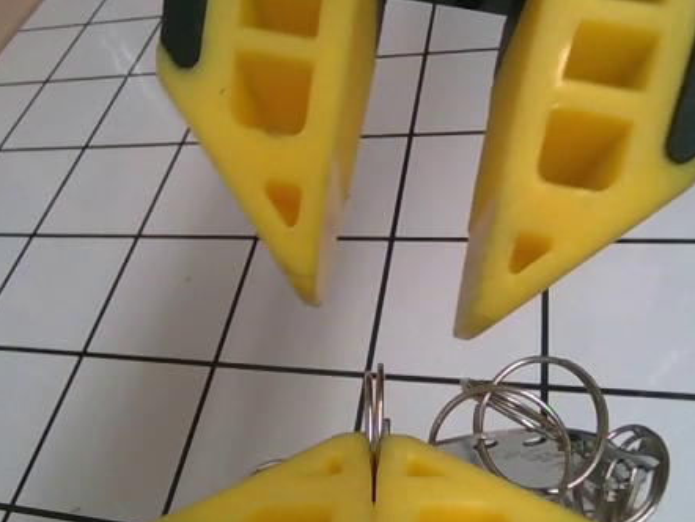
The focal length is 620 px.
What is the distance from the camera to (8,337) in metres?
0.450

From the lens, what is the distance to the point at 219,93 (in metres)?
0.083

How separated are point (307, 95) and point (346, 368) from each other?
0.297 metres

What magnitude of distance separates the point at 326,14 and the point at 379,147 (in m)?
0.399

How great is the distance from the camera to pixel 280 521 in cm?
7.3

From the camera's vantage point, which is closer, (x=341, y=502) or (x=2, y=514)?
(x=341, y=502)

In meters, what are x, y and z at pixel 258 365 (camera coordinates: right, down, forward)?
(-0.054, 0.064, 0.388)

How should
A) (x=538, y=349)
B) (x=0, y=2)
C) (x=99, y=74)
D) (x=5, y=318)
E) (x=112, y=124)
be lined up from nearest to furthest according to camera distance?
1. (x=538, y=349)
2. (x=5, y=318)
3. (x=112, y=124)
4. (x=99, y=74)
5. (x=0, y=2)

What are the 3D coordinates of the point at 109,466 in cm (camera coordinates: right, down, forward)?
(-14.0, 12.0, 37.2)

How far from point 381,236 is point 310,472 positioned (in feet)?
1.138

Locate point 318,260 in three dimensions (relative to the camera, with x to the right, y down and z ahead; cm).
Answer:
(-0.4, 0.0, 8.6)

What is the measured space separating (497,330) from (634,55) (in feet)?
0.962

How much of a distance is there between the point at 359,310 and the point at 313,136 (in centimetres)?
31.4

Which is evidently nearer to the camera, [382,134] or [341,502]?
[341,502]

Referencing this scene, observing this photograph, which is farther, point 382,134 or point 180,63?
point 382,134

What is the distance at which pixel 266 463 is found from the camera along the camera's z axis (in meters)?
0.348

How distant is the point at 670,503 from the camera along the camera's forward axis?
0.289 m

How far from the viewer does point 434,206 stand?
42.7 centimetres

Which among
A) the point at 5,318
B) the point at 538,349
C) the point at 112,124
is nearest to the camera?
the point at 538,349

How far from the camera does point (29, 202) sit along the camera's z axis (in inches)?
21.08

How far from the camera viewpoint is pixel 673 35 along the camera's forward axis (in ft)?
0.250

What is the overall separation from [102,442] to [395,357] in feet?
0.605

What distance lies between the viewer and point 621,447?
0.300 m
